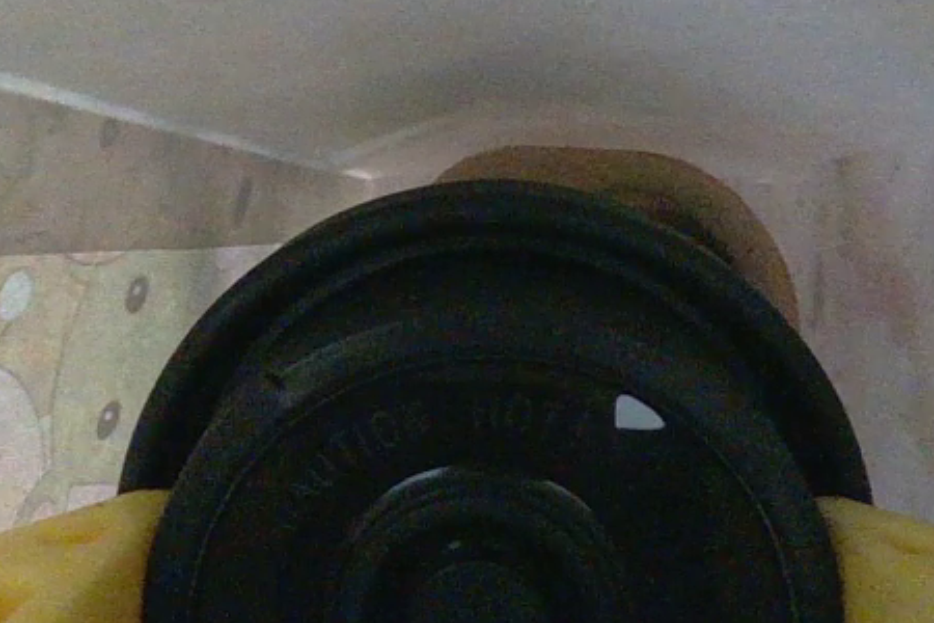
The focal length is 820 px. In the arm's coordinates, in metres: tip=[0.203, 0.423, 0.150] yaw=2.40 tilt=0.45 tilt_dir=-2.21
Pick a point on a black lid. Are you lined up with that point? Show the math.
Black lid: pixel (495, 451)
Where the gripper would land: (495, 536)
Offset right in the picture ≈ 0.001 m
Offset up in the picture ≈ 0.016 m
Picture right, in the arm's axes = (cos(yaw), sin(yaw)) = (cos(2.40), sin(2.40)) = (-0.737, 0.675)
Picture up, in the arm's axes = (-sin(yaw), cos(yaw)) = (-0.675, -0.737)
Move = offset right * picture right + offset up * picture up = 0.001 * (-0.737, 0.675) + 0.016 * (-0.675, -0.737) = (-0.012, -0.011) m
New position = tip + move = (0.203, 0.423) + (-0.012, -0.011) = (0.191, 0.412) m
Distance to move = sqrt((-0.012)^2 + (-0.011)^2) = 0.016 m
Lined up (within 0.02 m)? 0.016 < 0.02, so yes
